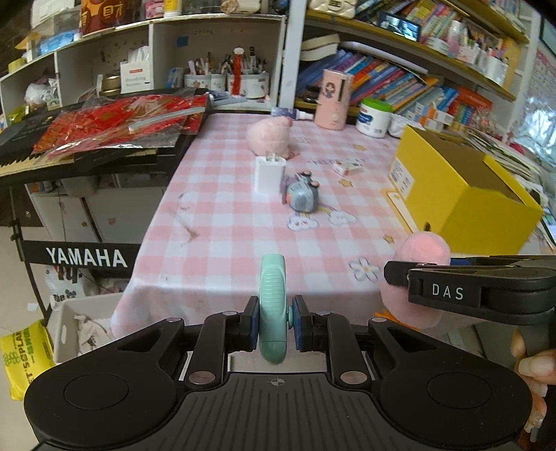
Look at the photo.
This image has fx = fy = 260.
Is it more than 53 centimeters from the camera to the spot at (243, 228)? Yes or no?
No
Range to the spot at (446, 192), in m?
0.309 meters
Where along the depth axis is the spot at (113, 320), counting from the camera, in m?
0.287 meters
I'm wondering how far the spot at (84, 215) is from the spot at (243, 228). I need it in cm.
104.2 centimeters
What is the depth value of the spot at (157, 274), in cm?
26.8 centimeters
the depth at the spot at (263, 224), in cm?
34.8 centimeters
